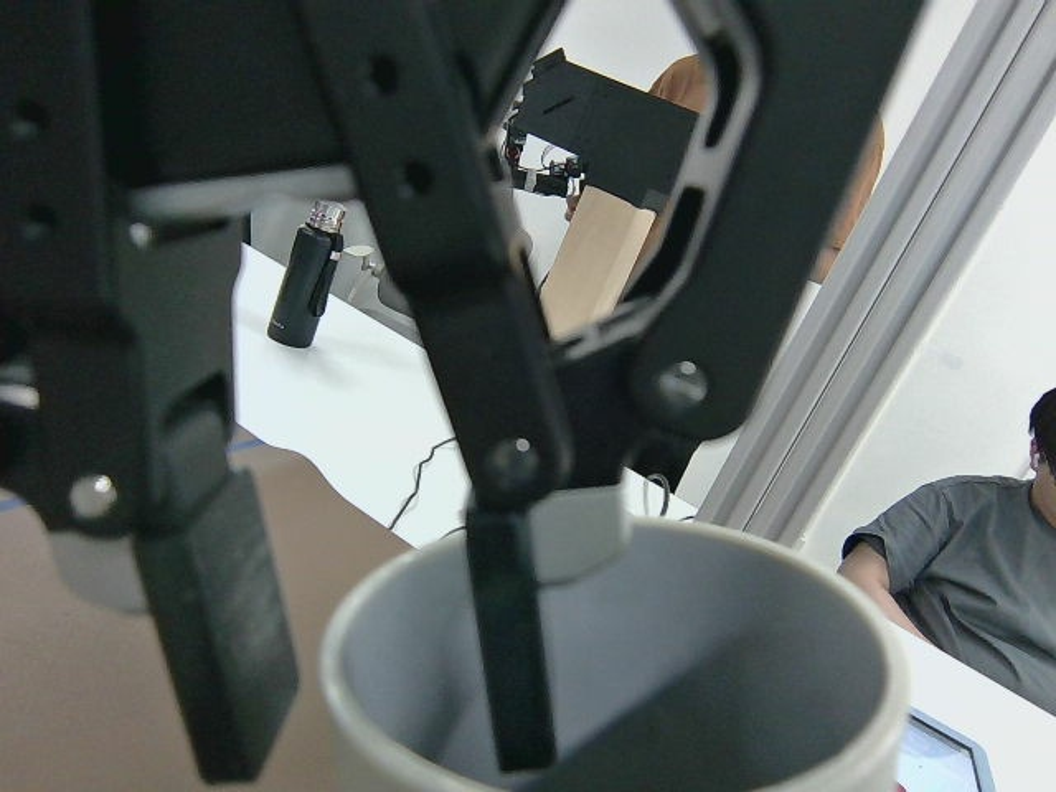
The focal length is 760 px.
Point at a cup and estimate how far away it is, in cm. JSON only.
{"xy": [716, 664], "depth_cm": 14.7}
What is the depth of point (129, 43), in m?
0.075
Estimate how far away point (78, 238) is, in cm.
7.7
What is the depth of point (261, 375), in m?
1.057
